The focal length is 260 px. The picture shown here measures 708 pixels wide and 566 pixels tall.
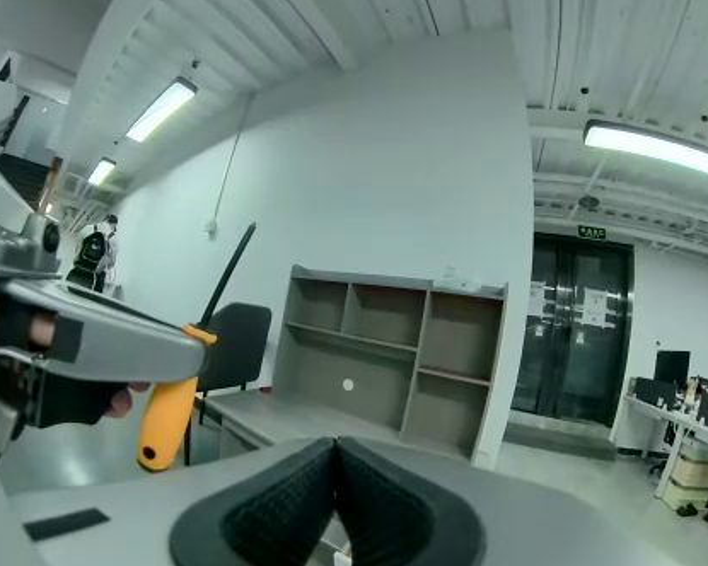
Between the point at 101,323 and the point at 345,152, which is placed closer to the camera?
the point at 101,323

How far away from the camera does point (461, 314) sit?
36.39 inches

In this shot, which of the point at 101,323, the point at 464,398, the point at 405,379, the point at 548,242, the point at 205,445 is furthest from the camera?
the point at 548,242

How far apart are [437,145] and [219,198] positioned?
1567 mm

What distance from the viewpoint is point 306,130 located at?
4.979 feet

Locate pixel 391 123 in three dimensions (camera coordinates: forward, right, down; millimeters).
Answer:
(1243, 196, -826)

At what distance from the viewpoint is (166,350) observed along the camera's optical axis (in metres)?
0.104

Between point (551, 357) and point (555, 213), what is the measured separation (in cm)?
182.4

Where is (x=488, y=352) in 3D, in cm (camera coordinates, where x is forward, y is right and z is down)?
(85.1, 48.9, 23.9)

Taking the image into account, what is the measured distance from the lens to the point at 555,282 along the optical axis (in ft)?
9.864

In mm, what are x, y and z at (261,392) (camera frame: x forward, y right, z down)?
(1053, -418, 493)

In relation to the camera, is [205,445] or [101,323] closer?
[101,323]

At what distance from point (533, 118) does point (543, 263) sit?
221.2 centimetres

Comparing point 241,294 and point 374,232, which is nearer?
point 374,232

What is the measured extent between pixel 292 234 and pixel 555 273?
3.459 metres

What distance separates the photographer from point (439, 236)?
102.9 centimetres

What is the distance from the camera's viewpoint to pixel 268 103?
5.941ft

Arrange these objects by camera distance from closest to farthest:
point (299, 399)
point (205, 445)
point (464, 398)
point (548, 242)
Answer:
point (464, 398) → point (299, 399) → point (205, 445) → point (548, 242)

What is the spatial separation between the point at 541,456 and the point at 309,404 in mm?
2867

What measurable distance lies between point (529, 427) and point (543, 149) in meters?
3.106

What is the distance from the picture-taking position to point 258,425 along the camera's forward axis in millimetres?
730

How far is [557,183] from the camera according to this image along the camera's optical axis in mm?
2163

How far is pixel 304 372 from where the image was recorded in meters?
1.165
